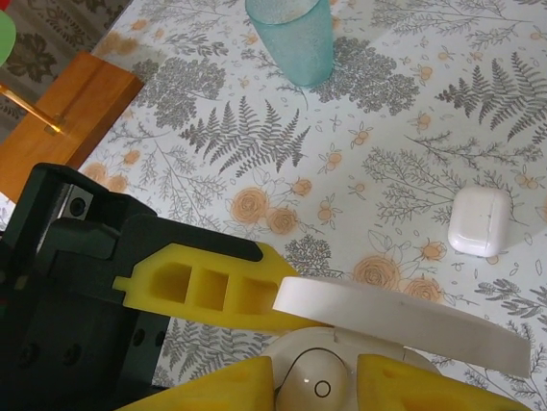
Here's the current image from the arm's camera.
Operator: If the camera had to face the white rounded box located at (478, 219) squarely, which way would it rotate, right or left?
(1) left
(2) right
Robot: (2) right
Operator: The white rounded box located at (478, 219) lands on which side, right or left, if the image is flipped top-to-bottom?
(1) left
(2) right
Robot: (2) right
